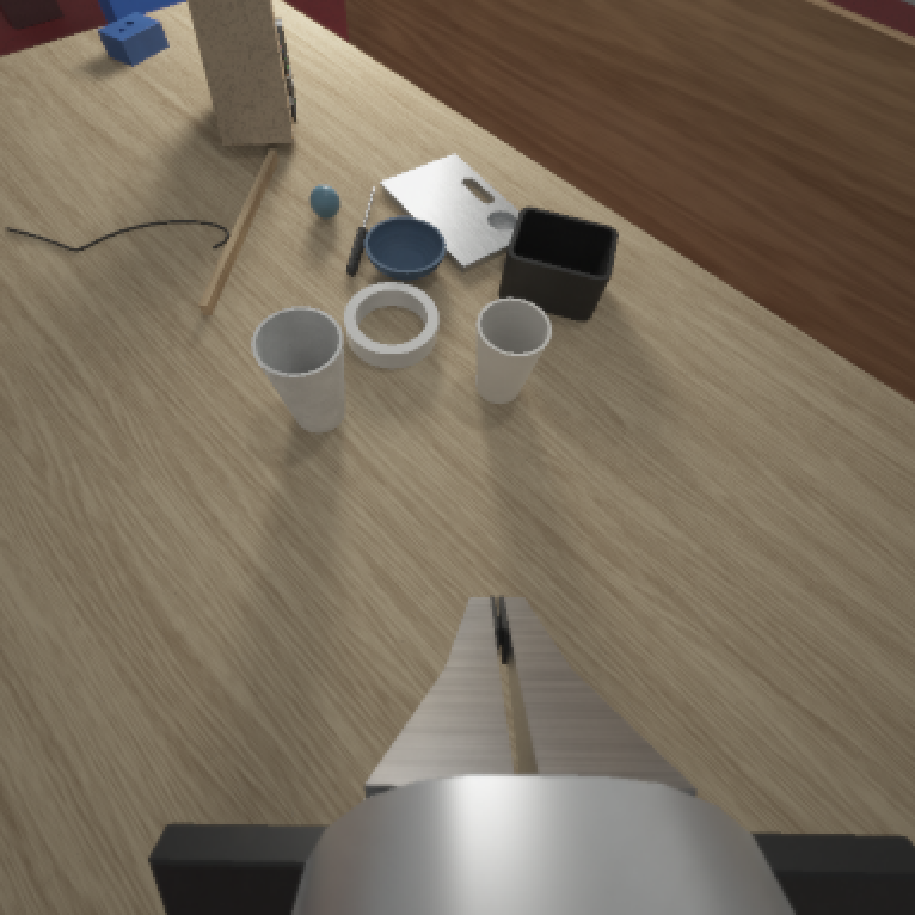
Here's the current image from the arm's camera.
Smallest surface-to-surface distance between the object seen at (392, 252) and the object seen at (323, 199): 0.06 meters
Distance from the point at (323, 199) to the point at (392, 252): 0.10 meters
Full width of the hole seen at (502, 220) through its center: 0.04 meters
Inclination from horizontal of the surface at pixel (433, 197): 0 deg
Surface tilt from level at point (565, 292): 90 deg
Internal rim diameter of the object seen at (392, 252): 0.09 meters
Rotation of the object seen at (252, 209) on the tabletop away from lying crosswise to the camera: 85 deg
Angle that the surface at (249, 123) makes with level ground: 62 deg
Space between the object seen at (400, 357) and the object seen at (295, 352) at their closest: 0.05 meters
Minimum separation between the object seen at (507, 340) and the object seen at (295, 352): 0.12 meters
